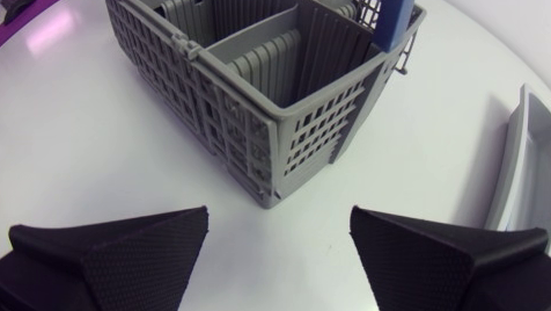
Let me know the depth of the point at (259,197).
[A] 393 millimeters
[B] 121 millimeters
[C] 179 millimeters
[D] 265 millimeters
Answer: [C]
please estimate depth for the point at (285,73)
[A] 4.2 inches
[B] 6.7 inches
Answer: [B]
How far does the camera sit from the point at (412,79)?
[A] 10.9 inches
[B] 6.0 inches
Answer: [A]
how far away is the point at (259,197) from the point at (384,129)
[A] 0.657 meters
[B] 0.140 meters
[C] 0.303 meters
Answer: [B]
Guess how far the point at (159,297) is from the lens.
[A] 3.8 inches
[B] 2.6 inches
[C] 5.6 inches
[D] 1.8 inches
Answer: [B]
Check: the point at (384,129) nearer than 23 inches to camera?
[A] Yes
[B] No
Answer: [A]
